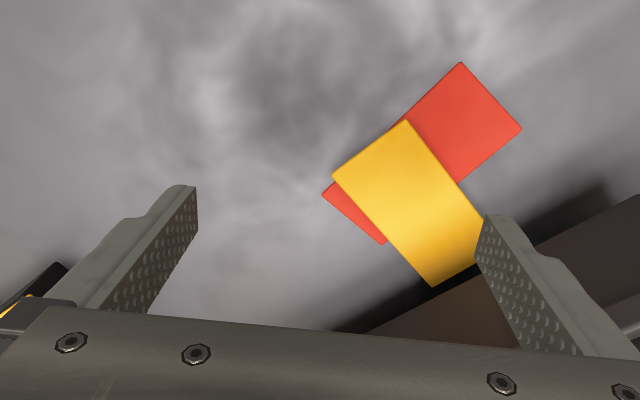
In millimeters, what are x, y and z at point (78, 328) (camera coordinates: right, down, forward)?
(-42, 22, 71)

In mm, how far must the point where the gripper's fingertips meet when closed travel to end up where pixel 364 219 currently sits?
79

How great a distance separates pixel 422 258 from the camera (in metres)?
0.248

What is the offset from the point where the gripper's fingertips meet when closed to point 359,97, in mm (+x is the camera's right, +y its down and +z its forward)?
(13, -61, 47)

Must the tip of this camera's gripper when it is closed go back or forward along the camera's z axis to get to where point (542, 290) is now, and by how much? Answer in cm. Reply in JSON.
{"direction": "back", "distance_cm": 4.8}

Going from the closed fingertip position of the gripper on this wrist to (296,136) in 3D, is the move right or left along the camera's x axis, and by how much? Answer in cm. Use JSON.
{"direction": "left", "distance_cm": 2.0}

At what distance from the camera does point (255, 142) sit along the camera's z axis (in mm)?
224

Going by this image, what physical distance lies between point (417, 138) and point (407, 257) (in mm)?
75

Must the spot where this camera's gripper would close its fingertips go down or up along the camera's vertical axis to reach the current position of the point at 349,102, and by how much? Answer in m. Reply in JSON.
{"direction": "up", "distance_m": 0.059}

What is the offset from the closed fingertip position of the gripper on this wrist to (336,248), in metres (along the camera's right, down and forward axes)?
(0.003, 0.021, 0.091)

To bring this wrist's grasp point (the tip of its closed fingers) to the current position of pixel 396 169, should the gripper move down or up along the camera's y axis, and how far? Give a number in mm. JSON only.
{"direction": "up", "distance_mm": 25}

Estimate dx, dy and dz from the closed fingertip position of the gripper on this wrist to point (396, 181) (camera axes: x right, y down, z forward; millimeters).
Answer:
(34, -19, 61)

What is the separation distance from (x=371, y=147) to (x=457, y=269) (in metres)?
0.096

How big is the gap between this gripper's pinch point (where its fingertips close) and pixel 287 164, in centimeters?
7.6

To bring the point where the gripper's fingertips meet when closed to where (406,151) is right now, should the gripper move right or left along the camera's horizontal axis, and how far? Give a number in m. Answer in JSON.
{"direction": "right", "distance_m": 0.038}

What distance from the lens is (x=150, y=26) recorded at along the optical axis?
0.199 meters

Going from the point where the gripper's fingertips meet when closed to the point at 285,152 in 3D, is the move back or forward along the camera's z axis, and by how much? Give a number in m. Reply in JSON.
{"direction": "forward", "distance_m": 0.063}

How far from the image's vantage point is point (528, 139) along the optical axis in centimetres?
21.7

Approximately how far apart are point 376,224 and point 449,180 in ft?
0.155

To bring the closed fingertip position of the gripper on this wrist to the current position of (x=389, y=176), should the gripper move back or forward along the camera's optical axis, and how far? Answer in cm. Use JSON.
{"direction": "forward", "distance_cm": 6.0}
